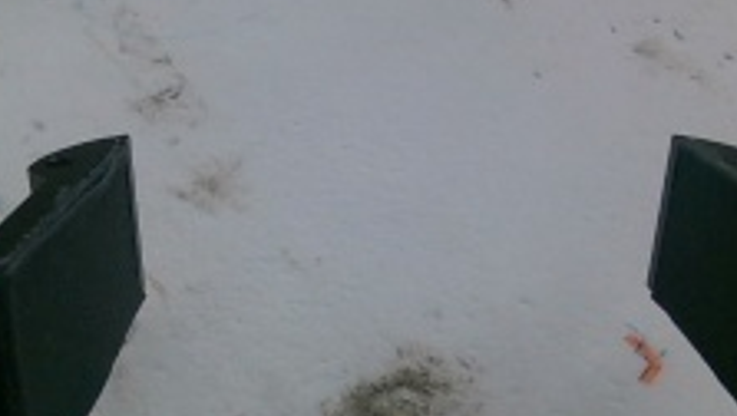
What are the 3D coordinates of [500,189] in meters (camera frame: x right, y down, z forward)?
(0.034, -0.005, 0.186)

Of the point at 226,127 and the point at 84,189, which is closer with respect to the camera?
the point at 84,189

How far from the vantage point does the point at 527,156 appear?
0.639 ft

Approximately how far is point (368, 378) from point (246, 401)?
0.083 feet

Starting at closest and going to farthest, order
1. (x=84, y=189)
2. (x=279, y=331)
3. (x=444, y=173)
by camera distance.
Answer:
1. (x=84, y=189)
2. (x=279, y=331)
3. (x=444, y=173)

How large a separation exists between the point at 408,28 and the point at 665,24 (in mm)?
86

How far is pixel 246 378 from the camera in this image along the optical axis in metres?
0.148

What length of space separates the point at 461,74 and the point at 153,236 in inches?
4.05

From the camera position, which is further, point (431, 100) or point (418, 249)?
point (431, 100)

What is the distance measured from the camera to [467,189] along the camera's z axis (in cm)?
18.5

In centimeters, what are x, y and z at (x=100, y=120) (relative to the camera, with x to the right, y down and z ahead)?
(-7.5, -2.5, 19.6)

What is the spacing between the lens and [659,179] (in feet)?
0.627

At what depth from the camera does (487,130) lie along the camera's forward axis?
0.201 meters

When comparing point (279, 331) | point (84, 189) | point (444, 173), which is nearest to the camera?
point (84, 189)

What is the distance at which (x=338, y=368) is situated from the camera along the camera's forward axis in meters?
0.151

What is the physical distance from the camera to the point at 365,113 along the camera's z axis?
203 mm

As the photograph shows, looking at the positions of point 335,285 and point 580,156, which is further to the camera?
point 580,156

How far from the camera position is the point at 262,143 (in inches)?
7.61

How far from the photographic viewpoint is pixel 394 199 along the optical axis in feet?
0.599

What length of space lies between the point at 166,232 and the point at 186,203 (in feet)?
0.033

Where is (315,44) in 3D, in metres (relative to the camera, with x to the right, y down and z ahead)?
(-0.017, -0.051, 0.223)

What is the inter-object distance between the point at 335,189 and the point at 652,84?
105 mm
